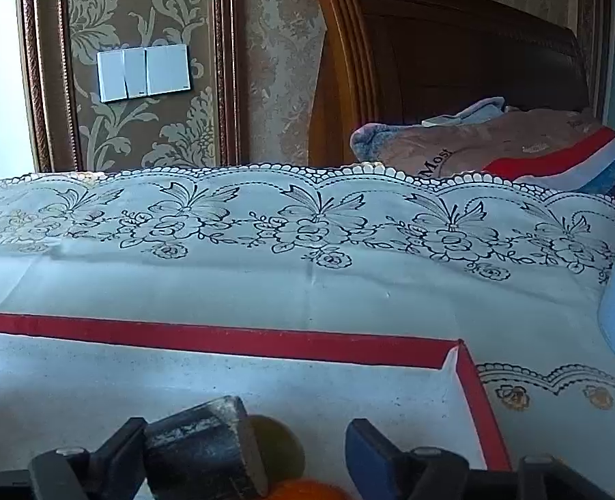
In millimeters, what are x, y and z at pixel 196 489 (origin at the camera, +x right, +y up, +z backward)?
(-27, -60, -115)

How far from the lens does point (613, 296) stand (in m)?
0.289

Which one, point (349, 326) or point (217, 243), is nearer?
point (349, 326)

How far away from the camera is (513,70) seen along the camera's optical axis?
5.319 ft

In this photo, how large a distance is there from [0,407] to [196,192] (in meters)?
0.304

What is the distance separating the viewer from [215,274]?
0.335m

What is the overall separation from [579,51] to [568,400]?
8.363 ft

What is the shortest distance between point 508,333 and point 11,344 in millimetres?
278

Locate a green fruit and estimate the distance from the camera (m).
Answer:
(281, 445), 0.167 m

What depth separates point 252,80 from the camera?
3.440 feet

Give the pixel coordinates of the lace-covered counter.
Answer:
(196,274)

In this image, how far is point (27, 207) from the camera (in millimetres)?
459

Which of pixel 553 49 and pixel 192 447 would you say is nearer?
pixel 192 447

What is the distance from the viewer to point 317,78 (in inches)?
46.33

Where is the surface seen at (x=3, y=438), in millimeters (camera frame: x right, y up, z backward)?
(-136, -82, -186)

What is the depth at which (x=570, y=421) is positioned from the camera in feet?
0.708

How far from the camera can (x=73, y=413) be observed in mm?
206

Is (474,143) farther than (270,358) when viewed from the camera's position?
Yes

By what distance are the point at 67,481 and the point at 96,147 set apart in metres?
0.834
